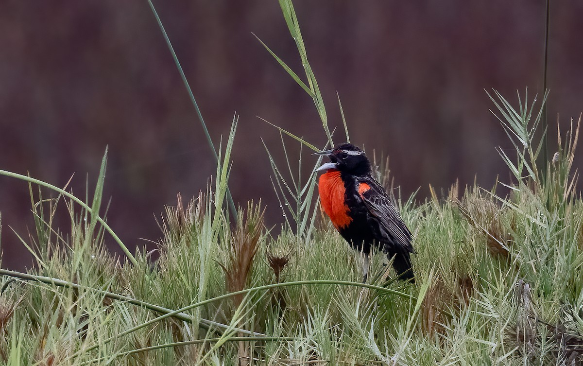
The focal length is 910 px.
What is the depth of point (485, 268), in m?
1.04
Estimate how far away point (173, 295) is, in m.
1.02
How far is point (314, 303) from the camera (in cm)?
100.3
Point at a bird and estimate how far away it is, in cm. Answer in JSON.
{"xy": [364, 209], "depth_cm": 126.5}
